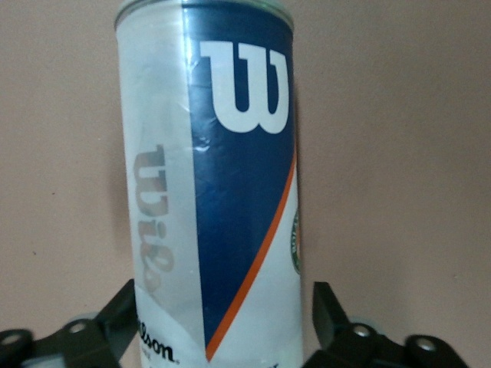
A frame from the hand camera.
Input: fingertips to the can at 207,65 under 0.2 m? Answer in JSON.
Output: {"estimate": true}
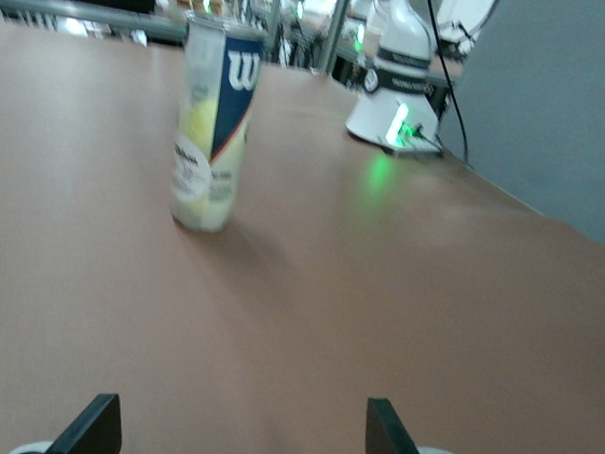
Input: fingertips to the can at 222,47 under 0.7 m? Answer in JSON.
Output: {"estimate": true}
